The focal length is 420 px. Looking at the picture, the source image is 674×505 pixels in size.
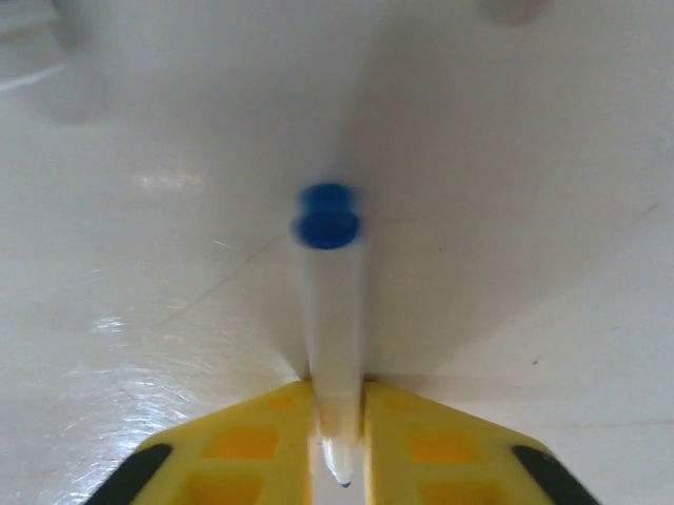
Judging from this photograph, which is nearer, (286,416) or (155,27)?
(155,27)

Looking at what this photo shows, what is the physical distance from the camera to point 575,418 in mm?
94

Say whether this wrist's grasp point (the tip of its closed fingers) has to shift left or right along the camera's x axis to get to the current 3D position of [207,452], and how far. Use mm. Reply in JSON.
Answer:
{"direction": "left", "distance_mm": 21}

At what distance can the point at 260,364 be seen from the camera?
8.5 cm

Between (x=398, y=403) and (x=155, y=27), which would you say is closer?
(x=155, y=27)

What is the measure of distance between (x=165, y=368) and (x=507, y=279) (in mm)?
69

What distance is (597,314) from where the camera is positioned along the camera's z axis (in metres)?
0.07

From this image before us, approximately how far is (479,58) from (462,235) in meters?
0.03

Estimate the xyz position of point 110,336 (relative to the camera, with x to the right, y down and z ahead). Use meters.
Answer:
(-0.044, 0.016, 0.080)

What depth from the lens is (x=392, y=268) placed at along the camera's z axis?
0.07m

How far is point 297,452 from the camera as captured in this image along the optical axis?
6.2 centimetres

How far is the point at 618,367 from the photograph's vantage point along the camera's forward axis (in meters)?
0.08

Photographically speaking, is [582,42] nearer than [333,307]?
Yes

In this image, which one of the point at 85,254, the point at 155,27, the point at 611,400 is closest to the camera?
the point at 155,27

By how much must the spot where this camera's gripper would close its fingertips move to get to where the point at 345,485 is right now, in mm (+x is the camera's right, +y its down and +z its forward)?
(2, 31, 21)

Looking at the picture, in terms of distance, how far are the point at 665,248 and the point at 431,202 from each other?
0.04 metres

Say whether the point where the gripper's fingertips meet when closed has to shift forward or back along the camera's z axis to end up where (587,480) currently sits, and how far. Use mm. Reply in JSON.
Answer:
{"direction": "forward", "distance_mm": 19}

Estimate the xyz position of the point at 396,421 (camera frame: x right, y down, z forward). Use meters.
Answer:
(0.011, 0.029, 0.071)

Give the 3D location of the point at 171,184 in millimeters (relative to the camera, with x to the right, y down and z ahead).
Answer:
(-24, -10, 60)

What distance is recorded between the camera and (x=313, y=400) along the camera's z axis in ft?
0.27

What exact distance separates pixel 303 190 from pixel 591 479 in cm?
11.5

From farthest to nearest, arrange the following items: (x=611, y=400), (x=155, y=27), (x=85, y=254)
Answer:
(x=611, y=400), (x=85, y=254), (x=155, y=27)

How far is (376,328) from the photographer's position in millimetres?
77

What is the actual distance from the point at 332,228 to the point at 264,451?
4.2 centimetres

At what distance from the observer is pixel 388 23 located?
4.7 centimetres

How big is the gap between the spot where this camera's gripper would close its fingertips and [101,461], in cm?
7.2
